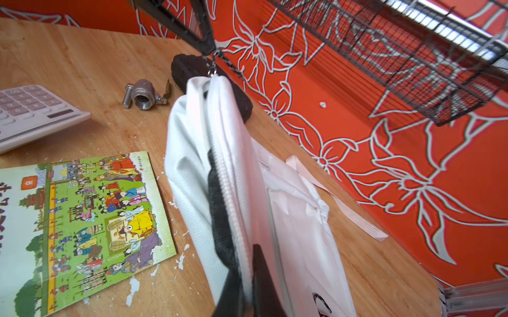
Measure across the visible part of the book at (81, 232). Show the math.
Physical size ≈ 18.8 cm
Edges: (73, 159), (89, 295)
Size in pixels = sqrt((89 - 73)^2 + (295 - 159)^2) = 137 px
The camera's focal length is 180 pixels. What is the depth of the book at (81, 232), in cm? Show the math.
Depth = focal length * physical size / size in pixels = 180 * 18.8 / 137 = 24.7 cm
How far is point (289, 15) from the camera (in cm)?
45.6
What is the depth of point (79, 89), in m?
0.375
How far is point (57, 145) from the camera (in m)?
0.289
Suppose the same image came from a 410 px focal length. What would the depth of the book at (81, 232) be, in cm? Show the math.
Depth = focal length * physical size / size in pixels = 410 * 18.8 / 137 = 56.3 cm
